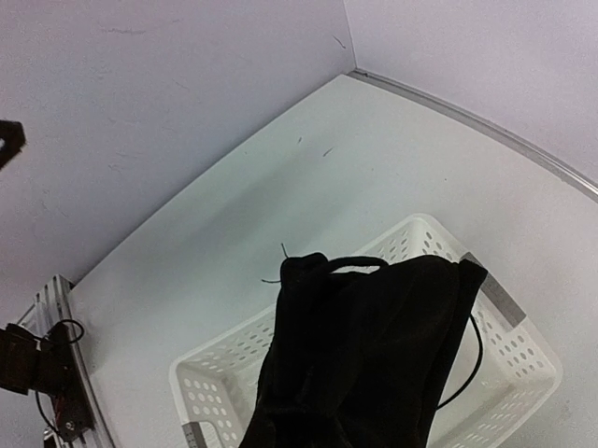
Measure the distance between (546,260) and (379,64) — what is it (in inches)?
19.13

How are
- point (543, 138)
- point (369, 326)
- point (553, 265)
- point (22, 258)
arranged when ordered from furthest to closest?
point (22, 258) → point (543, 138) → point (553, 265) → point (369, 326)

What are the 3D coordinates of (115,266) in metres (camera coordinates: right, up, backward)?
(-0.302, -0.071, -0.487)

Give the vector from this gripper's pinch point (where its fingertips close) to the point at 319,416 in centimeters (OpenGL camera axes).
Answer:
(0.6, 0.5, 2.7)

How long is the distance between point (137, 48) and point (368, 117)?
38.6 cm

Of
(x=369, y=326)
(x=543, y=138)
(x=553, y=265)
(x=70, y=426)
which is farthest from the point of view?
(x=543, y=138)

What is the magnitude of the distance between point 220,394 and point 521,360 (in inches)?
12.03

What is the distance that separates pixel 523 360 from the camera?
0.216 metres

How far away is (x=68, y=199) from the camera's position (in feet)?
1.403

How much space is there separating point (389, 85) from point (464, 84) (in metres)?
0.163

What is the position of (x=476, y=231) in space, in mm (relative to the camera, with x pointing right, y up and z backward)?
(226, -8, -350)

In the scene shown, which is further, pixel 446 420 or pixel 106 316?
pixel 106 316

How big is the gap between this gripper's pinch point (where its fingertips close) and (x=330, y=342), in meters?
0.018

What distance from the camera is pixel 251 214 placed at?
0.465 meters

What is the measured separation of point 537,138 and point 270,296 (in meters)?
0.472

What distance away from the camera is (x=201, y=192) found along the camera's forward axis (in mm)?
524

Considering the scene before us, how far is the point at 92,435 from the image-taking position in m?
0.312

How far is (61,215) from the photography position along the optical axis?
43.1cm

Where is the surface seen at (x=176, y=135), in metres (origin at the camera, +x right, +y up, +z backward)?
(-0.193, 0.147, -0.495)

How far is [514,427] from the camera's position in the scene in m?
0.166

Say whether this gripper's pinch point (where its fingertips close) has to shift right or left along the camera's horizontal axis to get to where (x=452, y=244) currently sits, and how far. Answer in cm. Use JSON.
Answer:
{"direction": "right", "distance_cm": 14.4}

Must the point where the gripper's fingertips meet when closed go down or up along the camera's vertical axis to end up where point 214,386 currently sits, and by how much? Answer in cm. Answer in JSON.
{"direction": "down", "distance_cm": 12.5}

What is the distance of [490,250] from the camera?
1.087ft

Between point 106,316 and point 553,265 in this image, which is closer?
point 553,265

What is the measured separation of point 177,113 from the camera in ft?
1.552

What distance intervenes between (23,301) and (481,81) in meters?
0.900

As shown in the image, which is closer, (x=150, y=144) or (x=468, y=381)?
(x=468, y=381)
